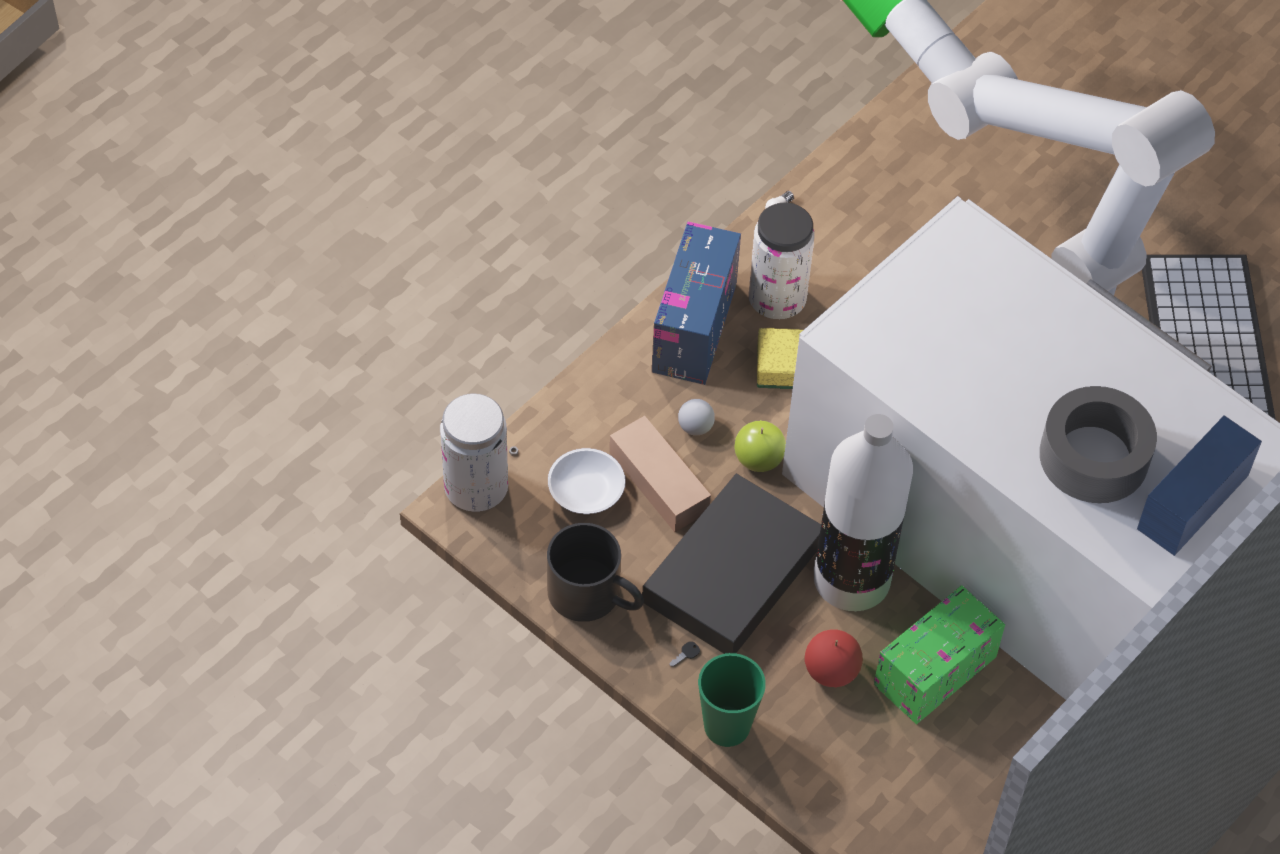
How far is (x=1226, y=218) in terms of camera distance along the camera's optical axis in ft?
11.15

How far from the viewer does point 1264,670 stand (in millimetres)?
3174

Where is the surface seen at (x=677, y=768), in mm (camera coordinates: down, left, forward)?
(484, -53, 3859)

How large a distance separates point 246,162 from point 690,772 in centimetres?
130.6

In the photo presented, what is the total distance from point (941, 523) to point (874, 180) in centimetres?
61.0

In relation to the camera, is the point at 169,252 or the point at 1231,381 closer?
the point at 1231,381

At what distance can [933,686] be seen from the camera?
294.2cm

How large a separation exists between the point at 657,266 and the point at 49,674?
1154 mm

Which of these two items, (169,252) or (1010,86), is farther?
(169,252)

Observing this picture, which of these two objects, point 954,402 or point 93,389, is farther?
point 93,389

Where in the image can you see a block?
[1198, 485]

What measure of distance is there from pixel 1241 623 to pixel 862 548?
16.13 inches

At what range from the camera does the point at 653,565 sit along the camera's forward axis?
309.9 cm

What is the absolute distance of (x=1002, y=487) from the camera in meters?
2.84

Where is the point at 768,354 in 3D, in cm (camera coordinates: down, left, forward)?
(-8.6, -15.2, 322.2)

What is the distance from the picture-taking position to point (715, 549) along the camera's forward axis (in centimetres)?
306.8

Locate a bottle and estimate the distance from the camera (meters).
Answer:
(863, 517), 2.906 meters

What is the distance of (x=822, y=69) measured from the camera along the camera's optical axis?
4.59 m

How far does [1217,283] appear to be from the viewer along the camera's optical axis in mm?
3320
